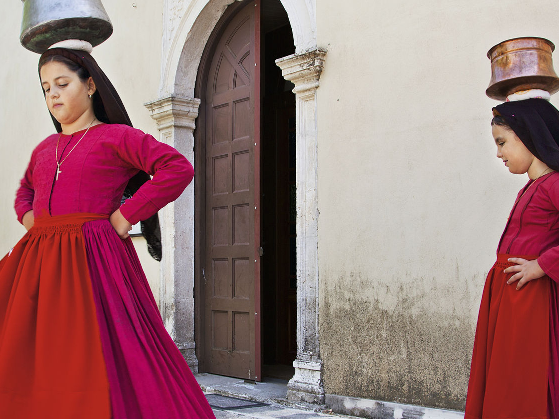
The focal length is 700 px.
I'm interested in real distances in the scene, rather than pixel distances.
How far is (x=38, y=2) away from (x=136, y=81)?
4500mm

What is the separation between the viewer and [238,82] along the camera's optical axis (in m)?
6.11

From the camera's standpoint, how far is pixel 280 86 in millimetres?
7369

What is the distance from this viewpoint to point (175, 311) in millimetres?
6071

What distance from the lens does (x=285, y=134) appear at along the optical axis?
717 centimetres

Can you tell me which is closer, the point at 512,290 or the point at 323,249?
the point at 512,290

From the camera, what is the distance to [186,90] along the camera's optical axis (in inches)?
251

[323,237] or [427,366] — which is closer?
[427,366]

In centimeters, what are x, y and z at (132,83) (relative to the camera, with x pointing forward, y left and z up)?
(689, 140, 121)

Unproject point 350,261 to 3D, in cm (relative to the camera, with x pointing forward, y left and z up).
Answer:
(459, -47, -34)

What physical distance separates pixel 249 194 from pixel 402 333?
2.12 metres

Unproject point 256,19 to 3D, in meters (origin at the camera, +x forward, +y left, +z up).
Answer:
(5.91, 0.19, 1.57)

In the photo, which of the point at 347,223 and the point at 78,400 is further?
the point at 347,223

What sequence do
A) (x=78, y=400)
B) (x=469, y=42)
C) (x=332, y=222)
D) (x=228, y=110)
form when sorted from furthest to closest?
(x=228, y=110) → (x=332, y=222) → (x=469, y=42) → (x=78, y=400)

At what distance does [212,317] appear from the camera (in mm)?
6164

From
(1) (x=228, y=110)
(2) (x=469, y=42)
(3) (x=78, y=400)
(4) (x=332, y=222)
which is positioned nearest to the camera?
(3) (x=78, y=400)

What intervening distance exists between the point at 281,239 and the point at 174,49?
2.09 metres

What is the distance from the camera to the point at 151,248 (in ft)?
8.20

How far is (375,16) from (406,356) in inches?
86.2

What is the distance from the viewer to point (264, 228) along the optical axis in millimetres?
7080

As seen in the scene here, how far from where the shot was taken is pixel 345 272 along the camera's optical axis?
4.61 metres

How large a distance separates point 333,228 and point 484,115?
1.33 m

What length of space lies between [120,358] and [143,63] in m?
5.10
